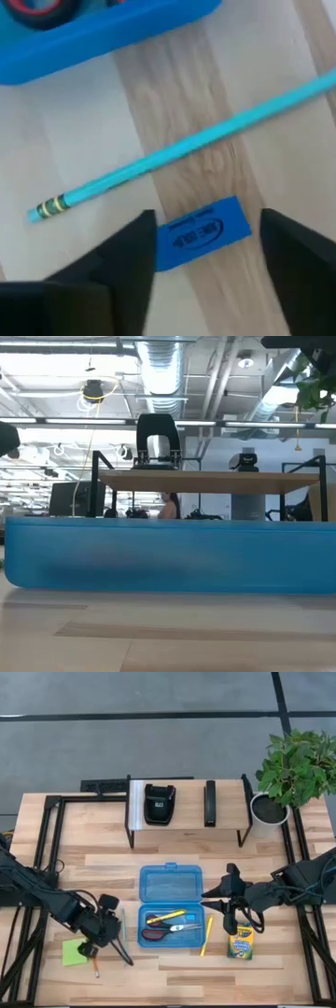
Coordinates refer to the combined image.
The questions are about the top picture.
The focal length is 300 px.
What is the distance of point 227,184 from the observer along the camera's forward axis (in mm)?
149

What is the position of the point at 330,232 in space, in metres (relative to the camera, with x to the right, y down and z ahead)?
(0.080, 0.032, 0.144)

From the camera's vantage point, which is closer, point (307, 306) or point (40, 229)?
point (307, 306)

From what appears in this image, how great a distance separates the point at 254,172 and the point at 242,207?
1.9 cm

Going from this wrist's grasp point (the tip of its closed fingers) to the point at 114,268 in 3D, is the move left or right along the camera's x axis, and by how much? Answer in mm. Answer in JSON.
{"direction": "left", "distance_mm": 26}

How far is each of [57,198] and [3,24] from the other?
94 millimetres

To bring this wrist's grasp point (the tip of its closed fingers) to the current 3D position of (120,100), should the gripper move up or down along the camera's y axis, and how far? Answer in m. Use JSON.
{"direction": "up", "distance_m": 0.054}

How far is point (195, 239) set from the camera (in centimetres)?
14.2

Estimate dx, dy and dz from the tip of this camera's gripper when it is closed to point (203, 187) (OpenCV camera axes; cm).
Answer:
(0.3, -1.0, 4.1)

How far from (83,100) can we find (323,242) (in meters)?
0.128

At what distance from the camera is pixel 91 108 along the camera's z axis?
0.512ft

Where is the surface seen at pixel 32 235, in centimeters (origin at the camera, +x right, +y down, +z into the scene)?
(-7.0, 3.5, 15.8)

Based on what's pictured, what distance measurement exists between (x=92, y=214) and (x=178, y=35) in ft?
0.328

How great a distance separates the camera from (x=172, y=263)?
142 mm

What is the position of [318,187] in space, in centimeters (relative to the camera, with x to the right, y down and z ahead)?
(7.4, 0.9, 14.5)

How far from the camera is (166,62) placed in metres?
0.153

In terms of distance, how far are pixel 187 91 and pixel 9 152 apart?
0.098 m

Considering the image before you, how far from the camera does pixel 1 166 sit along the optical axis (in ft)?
0.526

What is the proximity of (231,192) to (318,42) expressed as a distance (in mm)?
86

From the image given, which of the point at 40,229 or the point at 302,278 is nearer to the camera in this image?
the point at 302,278

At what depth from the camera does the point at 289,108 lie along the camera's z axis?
0.481 feet

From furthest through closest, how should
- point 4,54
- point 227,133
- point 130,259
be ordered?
point 227,133 → point 4,54 → point 130,259

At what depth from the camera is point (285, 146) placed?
0.481 ft

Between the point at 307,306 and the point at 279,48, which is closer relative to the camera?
the point at 307,306

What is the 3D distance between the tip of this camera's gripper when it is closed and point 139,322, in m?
0.042

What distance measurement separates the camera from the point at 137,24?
12.8 centimetres

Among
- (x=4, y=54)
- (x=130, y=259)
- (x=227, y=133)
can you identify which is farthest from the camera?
(x=227, y=133)
